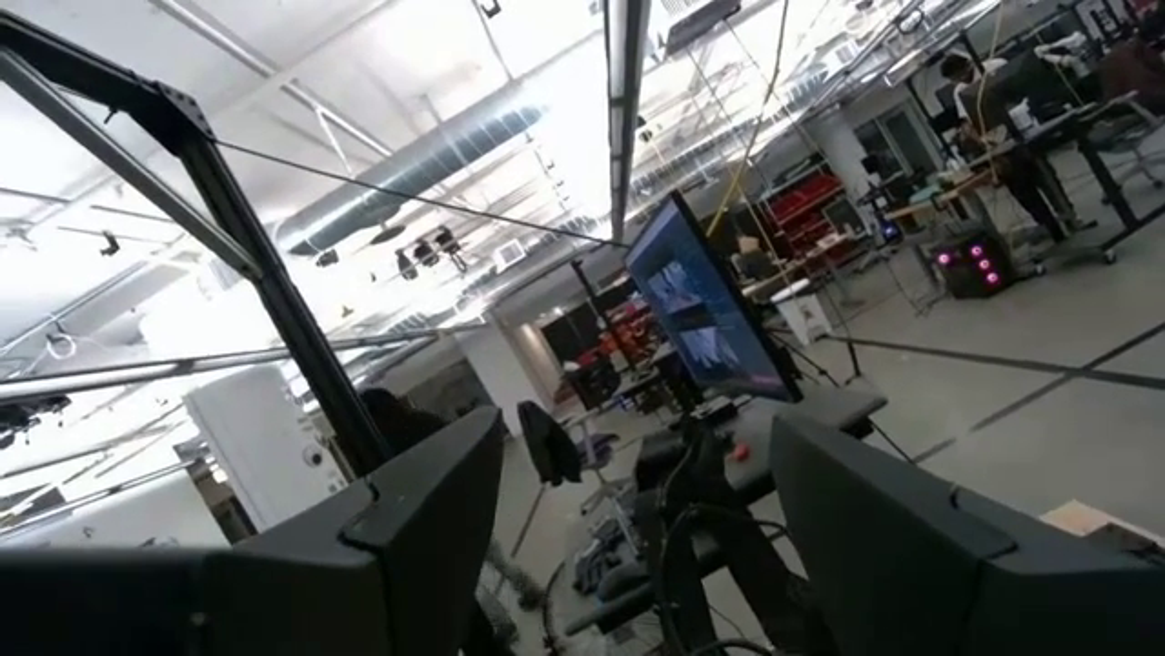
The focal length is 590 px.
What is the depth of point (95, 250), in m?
3.432
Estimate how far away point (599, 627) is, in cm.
117.2
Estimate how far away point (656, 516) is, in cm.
60.2
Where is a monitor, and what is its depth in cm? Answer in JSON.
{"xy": [701, 307], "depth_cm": 122.5}
